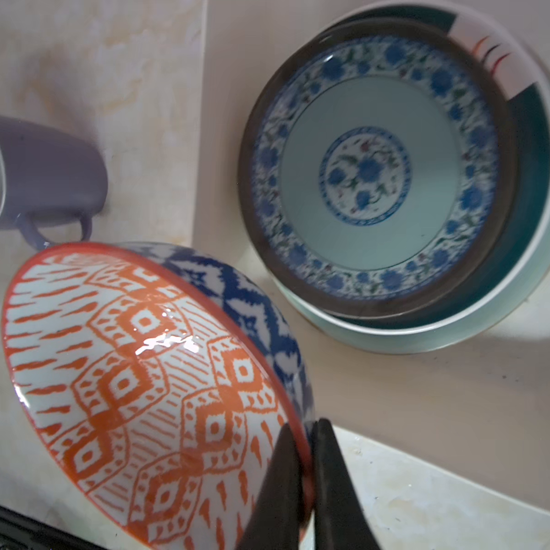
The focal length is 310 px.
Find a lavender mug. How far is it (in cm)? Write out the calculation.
Pixel: (23, 178)
Endpoints: (0, 229), (35, 124)
Size in pixels = sqrt((35 - 0)^2 + (229 - 124)^2) = 111 px
Physical size: about 8.6 cm
Distance = focal length * physical size / size in pixels = 310 * 8.6 / 111 = 24.0 cm
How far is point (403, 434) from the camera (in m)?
0.170
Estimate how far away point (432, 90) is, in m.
0.168
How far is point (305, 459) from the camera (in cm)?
7.8
